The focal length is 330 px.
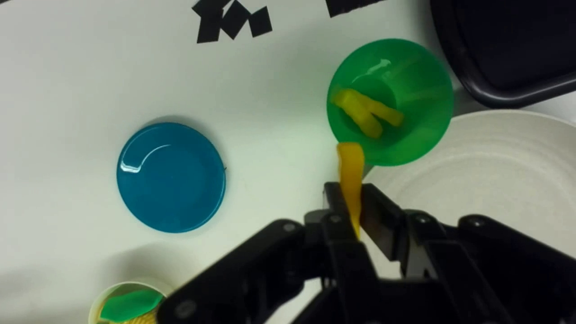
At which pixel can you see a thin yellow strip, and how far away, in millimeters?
(350, 163), 165 millimeters

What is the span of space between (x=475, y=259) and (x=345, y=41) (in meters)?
0.213

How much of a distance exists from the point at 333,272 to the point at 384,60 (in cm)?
17.6

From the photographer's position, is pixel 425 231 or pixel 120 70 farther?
pixel 120 70

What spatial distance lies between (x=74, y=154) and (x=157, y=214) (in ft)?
0.312

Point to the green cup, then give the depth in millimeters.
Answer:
(418,130), 233 millimeters

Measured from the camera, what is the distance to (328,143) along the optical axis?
0.287 metres

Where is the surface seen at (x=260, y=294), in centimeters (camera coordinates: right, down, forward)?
(-0.9, 4.1, 10.3)

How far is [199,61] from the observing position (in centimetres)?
28.5

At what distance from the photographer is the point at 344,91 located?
246 mm

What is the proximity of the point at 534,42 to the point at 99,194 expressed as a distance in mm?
393

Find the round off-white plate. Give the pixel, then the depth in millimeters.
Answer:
[495,175], 280 millimeters

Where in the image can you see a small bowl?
[96, 311]

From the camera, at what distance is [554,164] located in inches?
10.76

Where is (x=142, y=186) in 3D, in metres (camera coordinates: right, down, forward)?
(-0.132, 0.021, 0.296)

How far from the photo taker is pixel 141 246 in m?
0.310

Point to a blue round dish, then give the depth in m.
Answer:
(170, 177), 0.295 m

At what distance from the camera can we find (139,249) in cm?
31.1

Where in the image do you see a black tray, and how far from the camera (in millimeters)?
(509, 49), 265 millimeters

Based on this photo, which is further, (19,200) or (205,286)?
(19,200)

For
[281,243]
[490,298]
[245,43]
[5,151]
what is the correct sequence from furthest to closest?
1. [5,151]
2. [245,43]
3. [281,243]
4. [490,298]

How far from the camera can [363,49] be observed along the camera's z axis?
202 millimetres

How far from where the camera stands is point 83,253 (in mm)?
315
